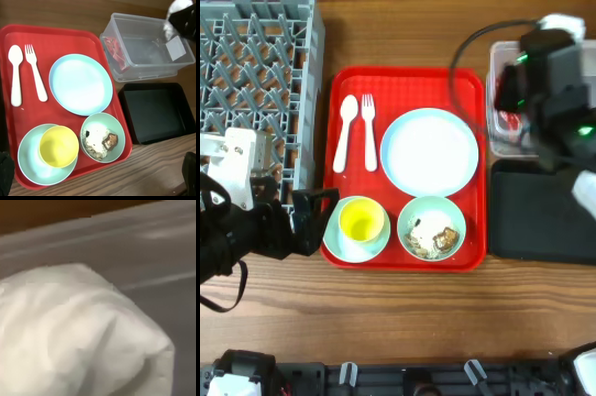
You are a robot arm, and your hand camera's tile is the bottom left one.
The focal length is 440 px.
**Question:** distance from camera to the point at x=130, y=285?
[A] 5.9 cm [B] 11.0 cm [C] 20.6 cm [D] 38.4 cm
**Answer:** [D] 38.4 cm

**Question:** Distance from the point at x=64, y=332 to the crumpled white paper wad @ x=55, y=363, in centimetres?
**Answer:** 0.6 cm

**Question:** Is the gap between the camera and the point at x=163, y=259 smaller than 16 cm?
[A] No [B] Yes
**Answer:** [A] No

